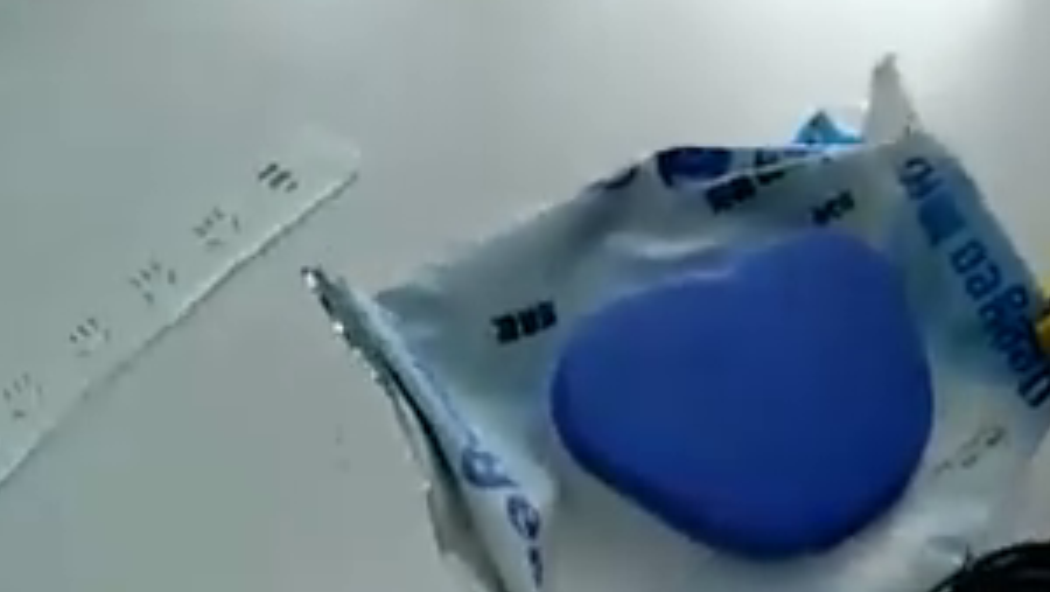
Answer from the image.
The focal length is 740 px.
The blue lid at (750, 397) measures 65 mm across.
Relative to the camera, the blue lid at (750, 397) sits at a depth of 157 mm.
